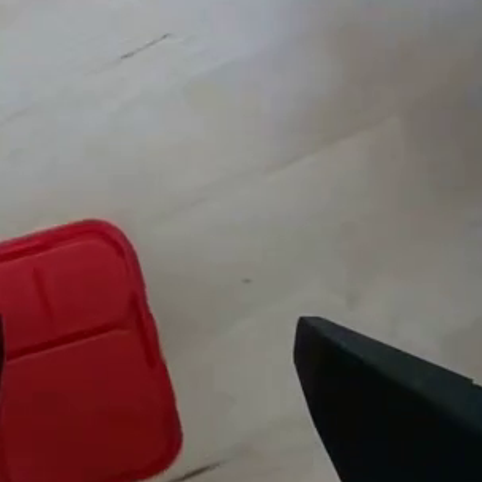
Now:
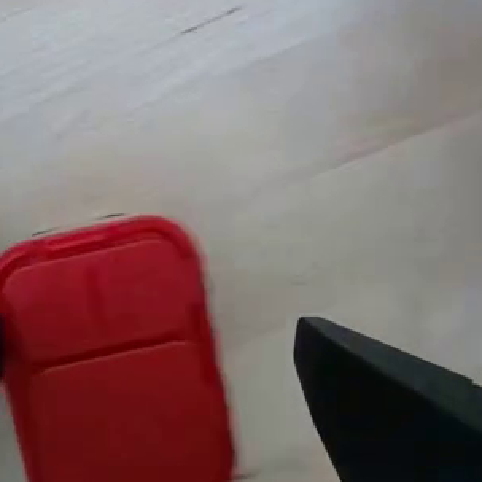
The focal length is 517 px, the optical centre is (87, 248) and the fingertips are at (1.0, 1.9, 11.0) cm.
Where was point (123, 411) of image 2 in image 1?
[70, 395]
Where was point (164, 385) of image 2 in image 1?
[106, 370]
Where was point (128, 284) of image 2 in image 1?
[72, 280]
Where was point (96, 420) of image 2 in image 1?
[47, 406]
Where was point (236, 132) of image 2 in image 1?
[174, 146]
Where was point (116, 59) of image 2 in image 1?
[62, 84]
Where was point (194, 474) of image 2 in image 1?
[137, 450]
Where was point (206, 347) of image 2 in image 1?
[146, 334]
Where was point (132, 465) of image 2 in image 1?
[82, 445]
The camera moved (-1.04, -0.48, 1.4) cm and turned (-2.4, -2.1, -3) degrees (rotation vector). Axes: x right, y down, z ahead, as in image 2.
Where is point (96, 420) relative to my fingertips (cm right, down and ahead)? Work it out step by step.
In image 1: (47, 406)
Lens distortion: small
With the camera's turn undone = (47, 406) rotated by (2.4, 2.1, 3) degrees = (59, 380)
Shift in y = 380 − 420 = -40 px
Pixels from centre = 380 − 248 = 132 px
Depth = (focal length × move down − pixels from centre × move ahead) ÷ shift = (517 × (-0.48) − 132 × 1.4) ÷ (-40) = (-248.16 − 184.8) ÷ (-40) = -432.96 ÷ (-40) = 10.8 cm
Right of the camera = (x − centre x) × depth ÷ focal length = (96 − 87) × 10.8 ÷ 517 = 0.2 cm
Down from the camera = (y − centre y) × depth ÷ focal length = (420 − 248) × 10.8 ÷ 517 = 3.6 cm
Offset = (right, down, depth) − fingertips = (0.2, 3.6, 10.8) − (1.0, 1.9, 11.0) = (-0.8, 1.7, -0.2) cm
If I closed now, would that point be between the fingertips? maybe
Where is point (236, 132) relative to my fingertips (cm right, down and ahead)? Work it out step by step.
In image 1: (174, 146)
Lens distortion: small
With the camera's turn undone = (174, 146) rotated by (2.4, 2.1, 3) degrees = (200, 128)
Shift in x = 200 − 236 = -36 px
Pixels from centre = 200 − 87 = 113 px
Depth = (focal length × move right − pixels from centre × move ahead) ÷ shift = (517 × (-1.04) − 113 × 1.4) ÷ (-36) = (-537.68 − 158.2) ÷ (-36) = -695.88 ÷ (-36) = 19.3 cm
Right of the camera = (x − centre x) × depth ÷ focal length = (236 − 87) × 19.3 ÷ 517 = 5.6 cm
Down from the camera = (y − centre y) × depth ÷ focal length = (132 − 248) × 19.3 ÷ 517 = -4.3 cm
Offset = (right, down, depth) − fingertips = (5.6, -4.3, 19.3) − (1.0, 1.9, 11.0) = (4.6, -6.2, 8.3) cm
If I closed now, would that point be between the fingertips? no
